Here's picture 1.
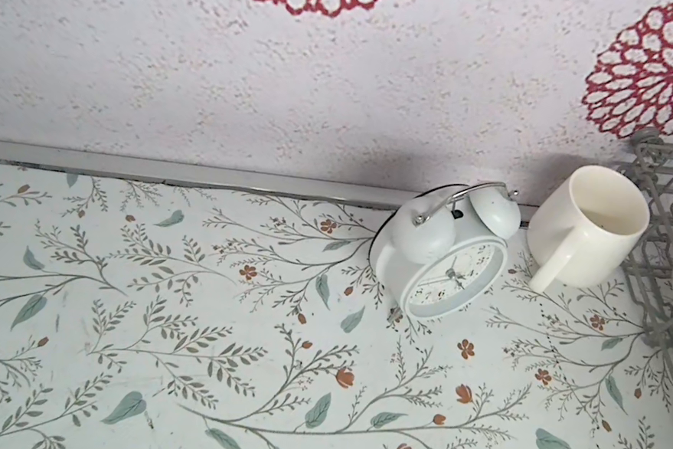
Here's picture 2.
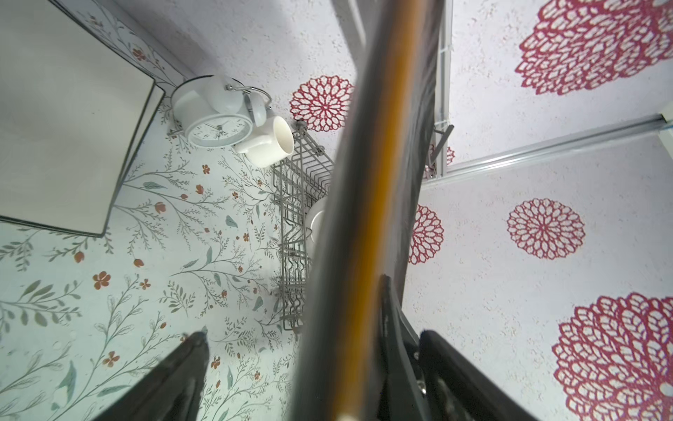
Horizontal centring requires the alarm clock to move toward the right.
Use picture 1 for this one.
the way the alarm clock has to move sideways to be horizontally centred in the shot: left.
